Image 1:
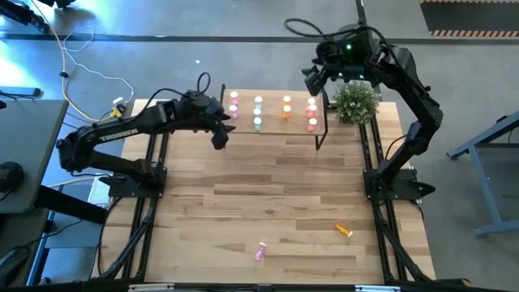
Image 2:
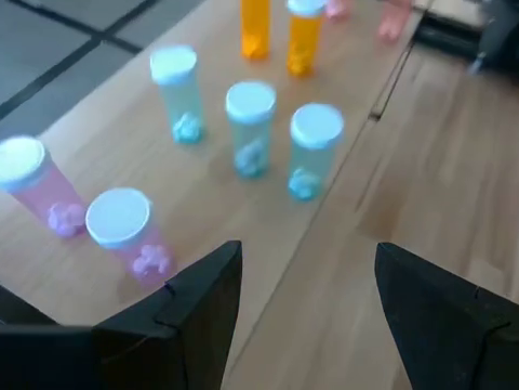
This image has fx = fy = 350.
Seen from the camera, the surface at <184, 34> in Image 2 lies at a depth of 32 centimeters.
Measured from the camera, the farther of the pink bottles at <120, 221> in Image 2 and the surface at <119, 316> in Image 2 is the pink bottles at <120, 221> in Image 2.
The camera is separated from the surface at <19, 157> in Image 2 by 17 centimeters.
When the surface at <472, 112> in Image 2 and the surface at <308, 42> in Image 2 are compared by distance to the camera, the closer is the surface at <308, 42> in Image 2.
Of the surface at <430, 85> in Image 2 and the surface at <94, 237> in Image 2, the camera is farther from the surface at <430, 85> in Image 2.
